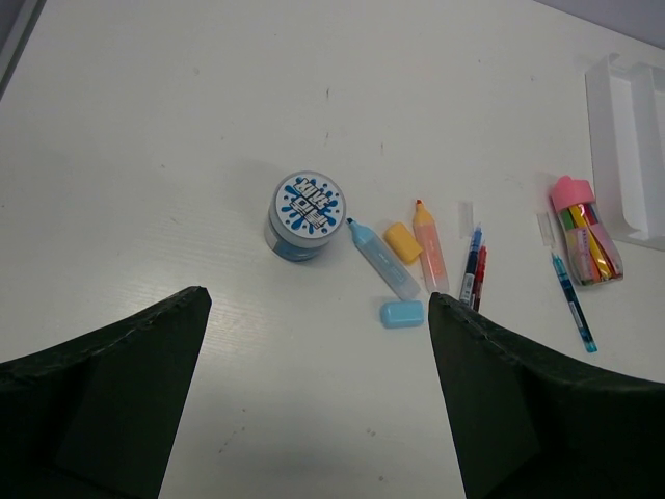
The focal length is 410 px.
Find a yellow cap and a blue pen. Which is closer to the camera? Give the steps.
Yellow cap: at (398, 236), depth: about 41.7 cm
Blue pen: at (557, 262), depth: about 47.6 cm
Depths: 41.7 < 47.6
Answer: yellow cap
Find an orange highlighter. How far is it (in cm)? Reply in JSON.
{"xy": [426, 233], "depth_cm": 43.1}
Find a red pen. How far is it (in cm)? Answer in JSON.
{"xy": [479, 278], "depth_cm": 44.3}
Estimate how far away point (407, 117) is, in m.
0.478
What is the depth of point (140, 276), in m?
0.360
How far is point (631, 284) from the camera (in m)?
0.500
